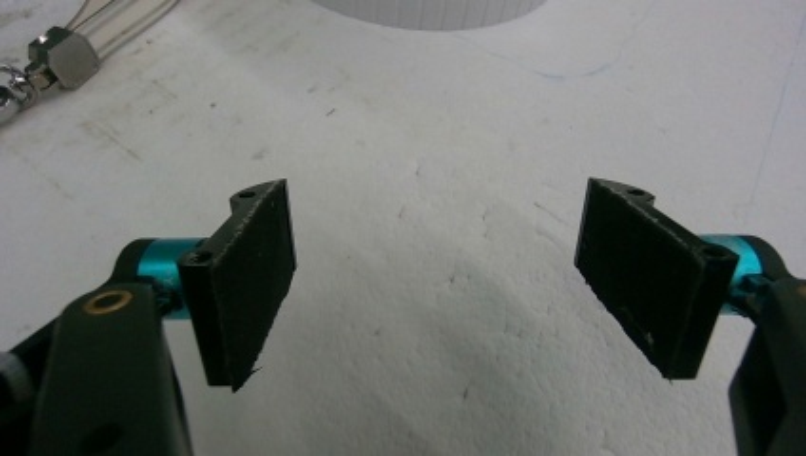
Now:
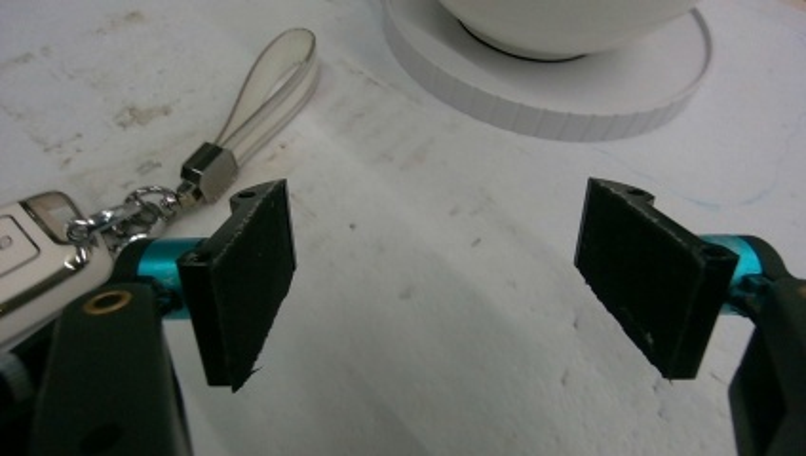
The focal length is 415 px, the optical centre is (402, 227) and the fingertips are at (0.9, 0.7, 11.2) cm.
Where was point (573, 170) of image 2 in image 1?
[432, 53]
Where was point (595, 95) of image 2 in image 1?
out of view
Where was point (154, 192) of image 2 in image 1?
[2, 71]
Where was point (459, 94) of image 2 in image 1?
out of view
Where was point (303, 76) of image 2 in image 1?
out of view
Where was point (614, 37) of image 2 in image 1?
out of view
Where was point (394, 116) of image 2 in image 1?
[263, 15]
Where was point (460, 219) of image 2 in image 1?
[319, 95]
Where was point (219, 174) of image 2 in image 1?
[75, 61]
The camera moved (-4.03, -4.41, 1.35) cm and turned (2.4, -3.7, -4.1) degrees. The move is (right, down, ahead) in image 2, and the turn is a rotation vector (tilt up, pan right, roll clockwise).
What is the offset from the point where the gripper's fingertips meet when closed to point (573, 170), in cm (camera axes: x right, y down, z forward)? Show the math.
Match in image 1: (432, 53)
Lens distortion: small
Corrected for the turn = (432, 53) rotated by (-2.4, 3.7, 4.1) degrees = (470, 75)
Parallax in x = 470 - 573 = -103 px
Pixels from centre = 470 - 402 = 68 px
Depth = (focal length * move right - pixels from centre * move ahead) / parallax = (415 * (-4.03) - 68 * 1.35) / (-103) = (-1672.45 - 91.8) / (-103) = -1764.25 / (-103) = 17.1 cm
Right of the camera = (x - centre x) * depth / focal length = (573 - 402) * 17.1 / 415 = 7.0 cm
Down from the camera = (y - centre y) * depth / focal length = (170 - 227) * 17.1 / 415 = -2.3 cm
Offset = (right, down, depth) - fingertips = (7.0, -2.3, 17.1) - (0.9, 0.7, 11.2) = (6.1, -3.0, 5.9) cm
Between the fingers? no
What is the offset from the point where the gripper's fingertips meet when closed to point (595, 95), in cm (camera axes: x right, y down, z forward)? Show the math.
Match in image 1: out of view, so can't triangulate
Estimated depth ≈ 17.6 cm
Right of the camera = (x - centre x) * depth / focal length = (595 - 402) * 17.6 / 415 = 8.2 cm
Down from the camera = (y - centre y) * depth / focal length = (95 - 227) * 17.6 / 415 = -5.6 cm
Offset = (right, down, depth) - fingertips = (8.2, -5.6, 17.6) - (0.9, 0.7, 11.2) = (7.3, -6.3, 6.4) cm
Between the fingers? no
